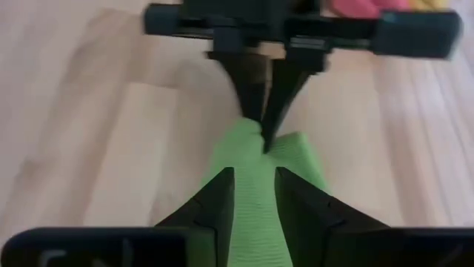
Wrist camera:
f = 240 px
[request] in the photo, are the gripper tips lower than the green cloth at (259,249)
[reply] No.
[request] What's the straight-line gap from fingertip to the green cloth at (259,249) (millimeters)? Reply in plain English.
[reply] The green cloth at (259,249) lies roughly 68mm from the fingertips.
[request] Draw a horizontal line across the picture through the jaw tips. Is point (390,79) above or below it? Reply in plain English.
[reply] Point (390,79) appears above the jaw tips in the picture.
